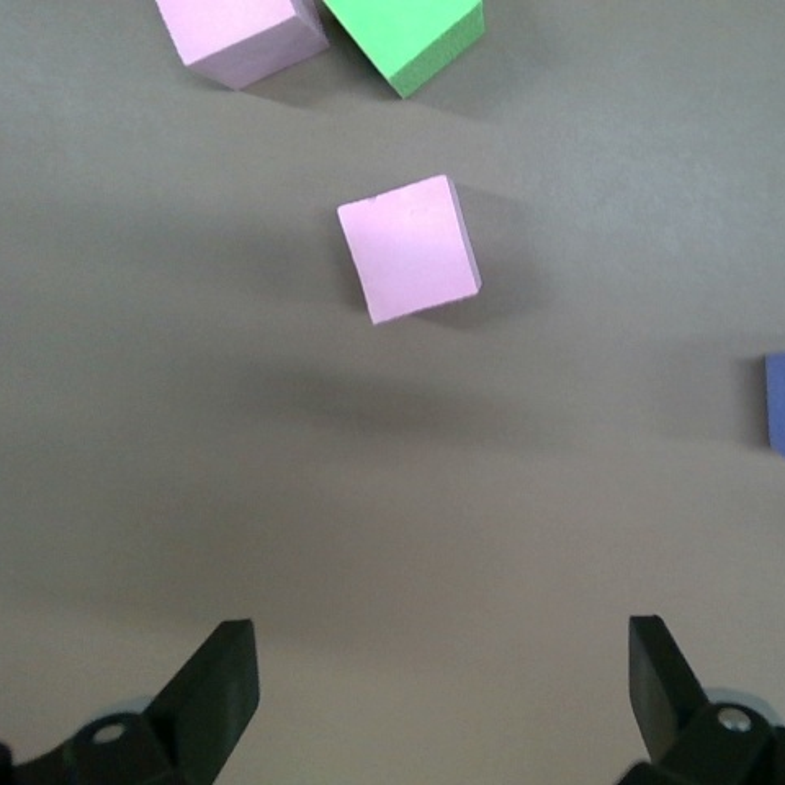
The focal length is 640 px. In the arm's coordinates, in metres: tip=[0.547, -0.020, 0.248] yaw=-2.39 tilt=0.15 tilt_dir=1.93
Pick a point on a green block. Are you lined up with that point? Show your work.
Green block: pixel (411, 40)
Spot straight below the gripper: (488, 388)
Offset right in the image: about -0.032 m
Offset up in the image: about 0.189 m
Image right, in the arm's axes = (cos(yaw), sin(yaw)) = (cos(-2.39), sin(-2.39)) = (-0.731, -0.683)
Image up, in the arm's axes = (-sin(yaw), cos(yaw)) = (0.683, -0.731)
Move = offset right * image right + offset up * image up = -0.032 * (-0.731, -0.683) + 0.189 * (0.683, -0.731) = (0.152, -0.116) m
Target = tip + move = (0.547, -0.020) + (0.152, -0.116) = (0.699, -0.136) m
Length of the move = sqrt(0.152^2 + (-0.116)^2) = 0.191 m
Lined up (within 0.02 m)? 0.191 >= 0.02, so no
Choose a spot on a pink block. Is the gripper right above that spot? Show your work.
Pink block: pixel (408, 236)
Spot straight below the gripper: (488, 388)
Offset right in the image: about -0.039 m
Offset up in the image: about 0.096 m
Image right, in the arm's axes = (cos(yaw), sin(yaw)) = (cos(-2.39), sin(-2.39)) = (-0.731, -0.683)
Image up, in the arm's axes = (-sin(yaw), cos(yaw)) = (0.683, -0.731)
Move = offset right * image right + offset up * image up = -0.039 * (-0.731, -0.683) + 0.096 * (0.683, -0.731) = (0.094, -0.044) m
Target = tip + move = (0.547, -0.020) + (0.094, -0.044) = (0.641, -0.064) m
Length of the move = sqrt(0.094^2 + (-0.044)^2) = 0.104 m
Lined up (within 0.02 m)? 0.104 >= 0.02, so no
